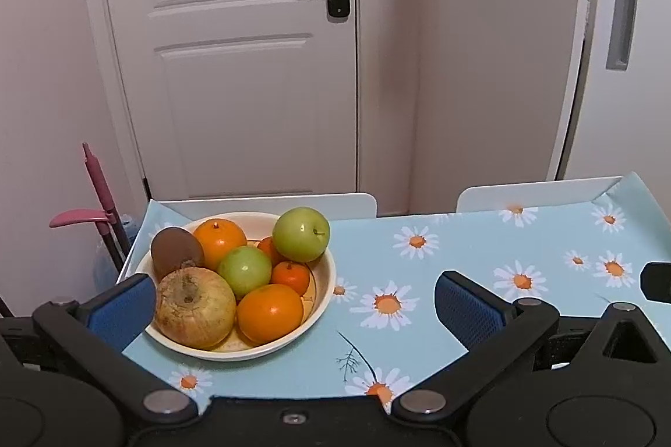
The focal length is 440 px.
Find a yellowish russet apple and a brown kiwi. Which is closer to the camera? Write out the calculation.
Yellowish russet apple: pixel (196, 308), depth: about 33.9 cm
Brown kiwi: pixel (177, 252), depth: about 39.2 cm
Comparison: 33.9 < 39.2
Closer: yellowish russet apple
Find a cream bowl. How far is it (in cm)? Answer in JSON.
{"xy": [322, 302], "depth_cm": 37.4}
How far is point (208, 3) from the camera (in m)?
1.201
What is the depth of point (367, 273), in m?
0.450
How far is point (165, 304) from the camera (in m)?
0.344
